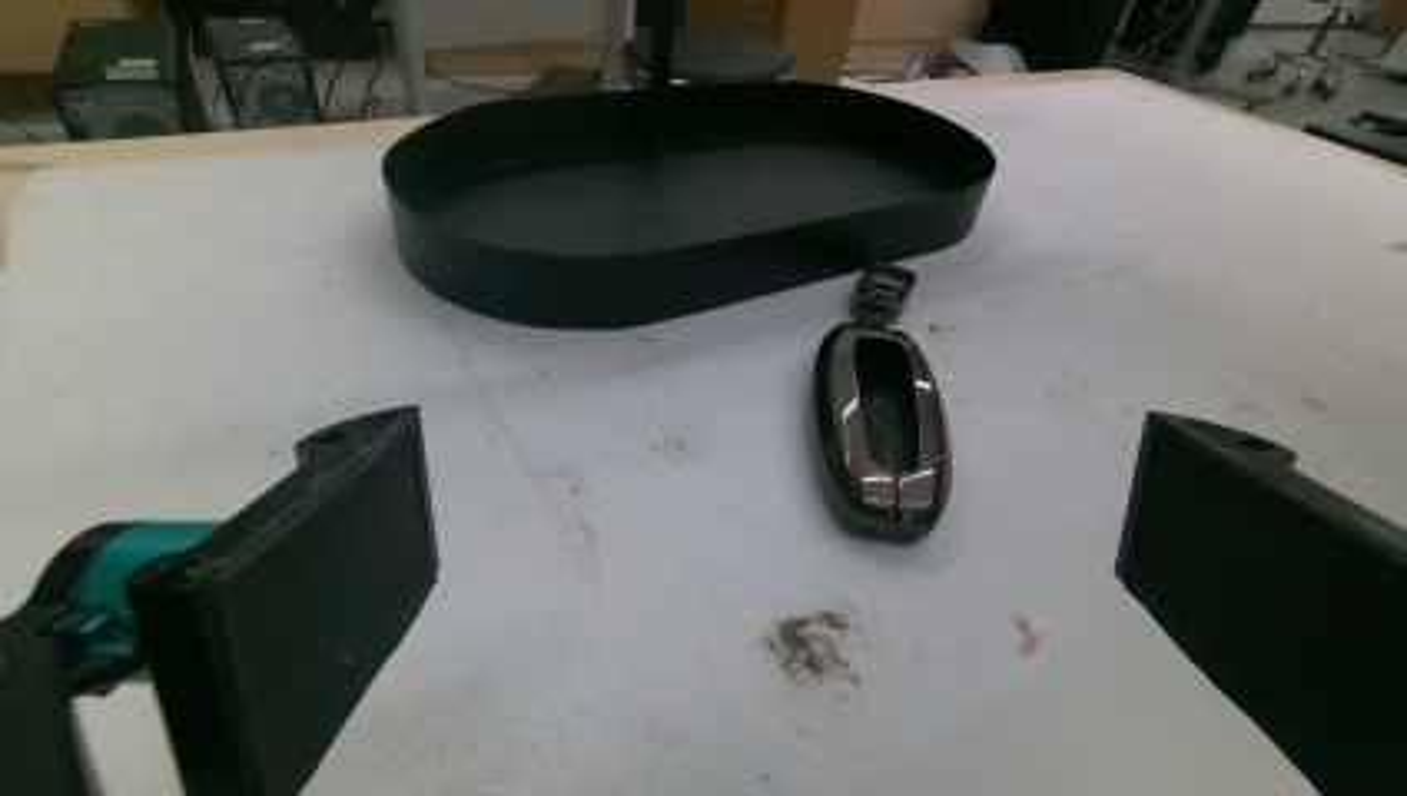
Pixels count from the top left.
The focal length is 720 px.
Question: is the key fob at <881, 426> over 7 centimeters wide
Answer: No

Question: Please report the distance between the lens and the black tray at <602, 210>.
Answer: The black tray at <602, 210> has a depth from the camera of 33.4 centimeters.

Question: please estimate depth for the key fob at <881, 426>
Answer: In this image, the depth of the key fob at <881, 426> is roughly 21.7 centimeters.

